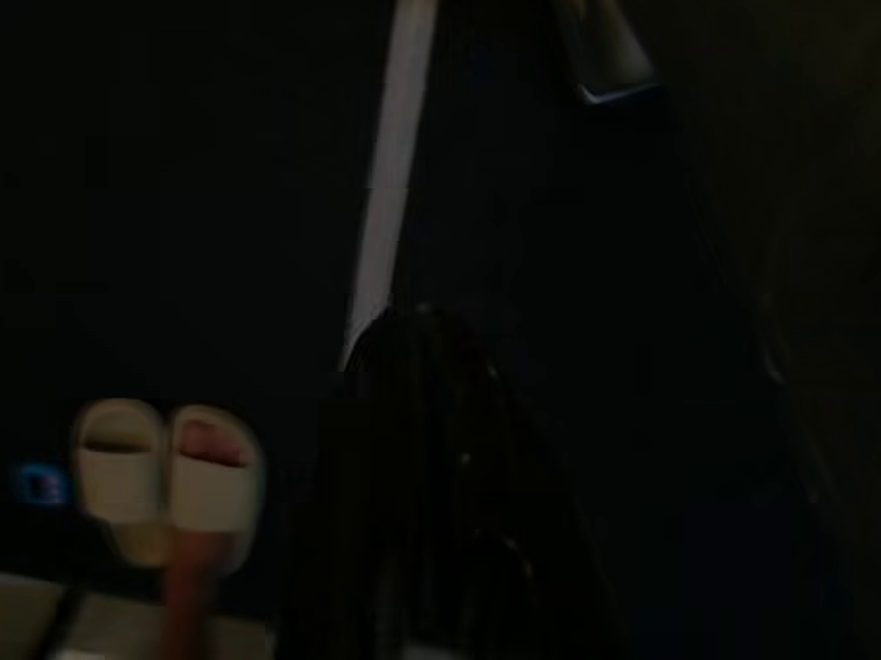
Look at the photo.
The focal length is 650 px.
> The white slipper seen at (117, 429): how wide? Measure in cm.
It measures about 9.5 cm.
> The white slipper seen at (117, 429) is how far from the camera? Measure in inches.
It's 27.2 in away.
